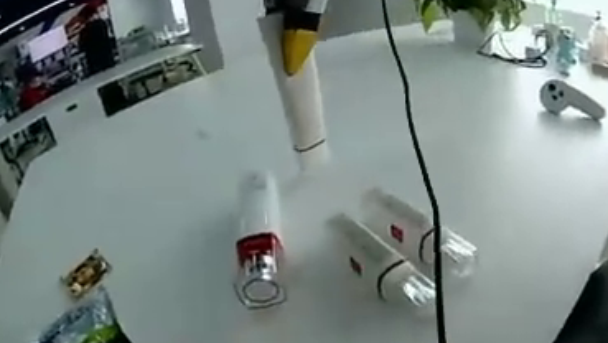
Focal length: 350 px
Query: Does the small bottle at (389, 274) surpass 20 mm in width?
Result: yep
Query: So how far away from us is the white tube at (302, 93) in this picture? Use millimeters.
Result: 340 mm
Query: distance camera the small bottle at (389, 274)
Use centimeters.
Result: 24.9 cm
